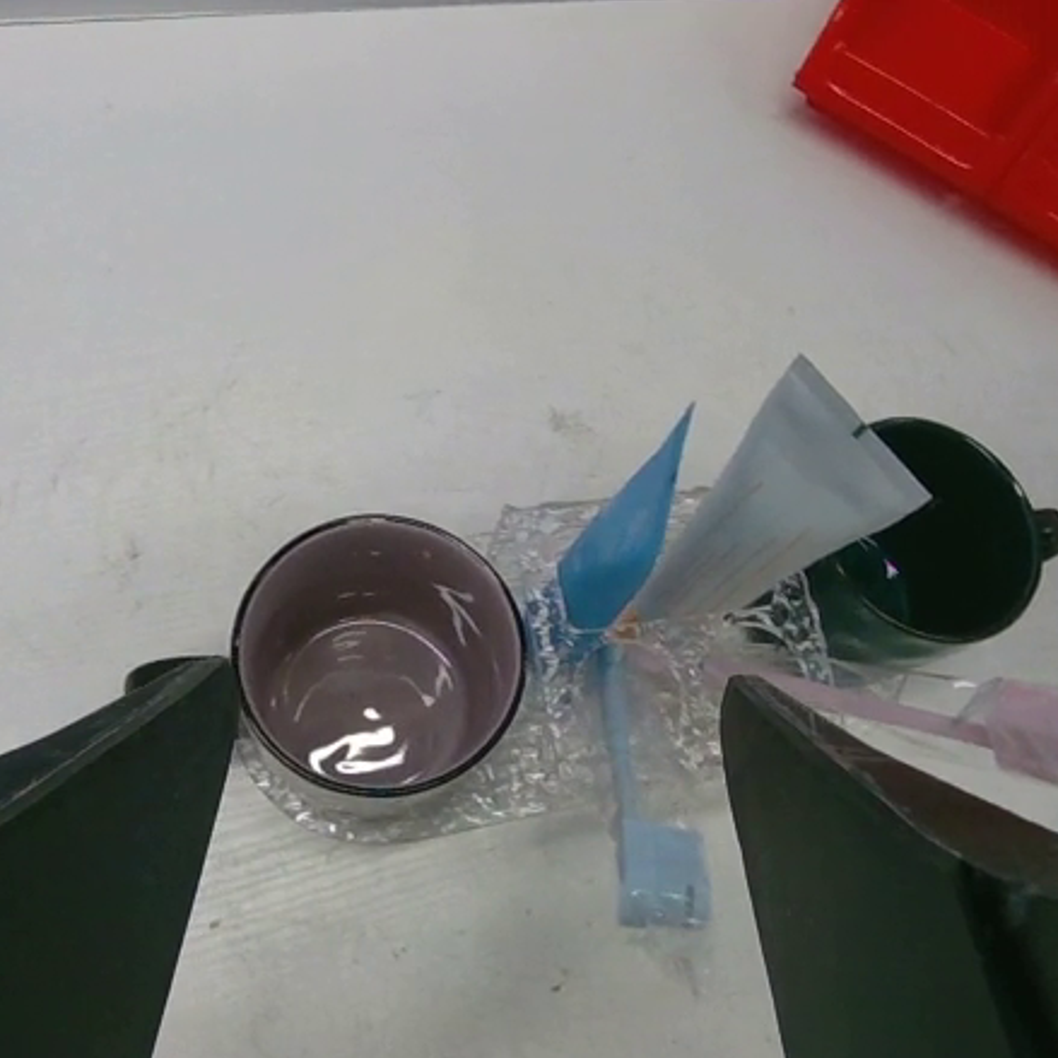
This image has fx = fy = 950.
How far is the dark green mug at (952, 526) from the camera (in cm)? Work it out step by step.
Real size ≈ 8.9 cm
Edges: (892, 663), (987, 449)
Apparent size = √((987 - 892)² + (663 - 449)²) = 234 px
Distance from the camera = focal length × real size / apparent size = 950 × 8.9 / 234 = 36.1 cm
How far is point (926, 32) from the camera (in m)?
0.563
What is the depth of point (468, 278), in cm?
44.9
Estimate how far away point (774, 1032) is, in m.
0.356
